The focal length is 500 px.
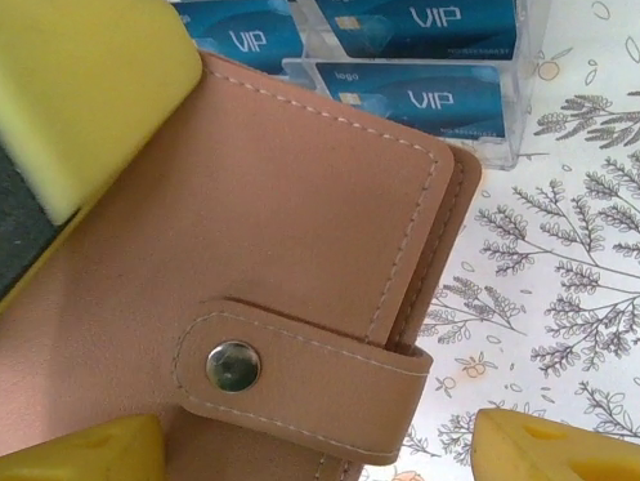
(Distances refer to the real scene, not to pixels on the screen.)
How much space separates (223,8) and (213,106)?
0.621ft

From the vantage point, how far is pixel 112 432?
0.265 ft

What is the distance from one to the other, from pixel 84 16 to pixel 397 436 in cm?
8.2

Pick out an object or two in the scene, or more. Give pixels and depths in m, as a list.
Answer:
- round metal stud (233, 365): 0.082 m
- floral-printed tabletop (618, 259): 0.221 m

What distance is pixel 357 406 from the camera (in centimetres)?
8.4

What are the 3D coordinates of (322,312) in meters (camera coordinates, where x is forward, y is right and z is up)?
(0.088, 0.000, -0.013)

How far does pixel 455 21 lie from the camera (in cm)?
21.2

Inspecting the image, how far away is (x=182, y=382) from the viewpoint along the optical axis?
0.08 m

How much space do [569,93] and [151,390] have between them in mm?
231

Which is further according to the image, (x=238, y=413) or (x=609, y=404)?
(x=609, y=404)

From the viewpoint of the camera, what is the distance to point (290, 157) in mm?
89

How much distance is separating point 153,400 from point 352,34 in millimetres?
205

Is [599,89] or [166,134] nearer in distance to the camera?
[166,134]

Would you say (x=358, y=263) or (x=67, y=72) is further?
(x=358, y=263)

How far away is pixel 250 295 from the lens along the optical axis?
88 millimetres

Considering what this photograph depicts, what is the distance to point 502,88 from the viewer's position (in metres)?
0.21

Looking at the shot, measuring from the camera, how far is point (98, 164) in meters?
0.07

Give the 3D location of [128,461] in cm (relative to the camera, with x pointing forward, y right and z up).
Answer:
(7.8, -3.0, -3.5)
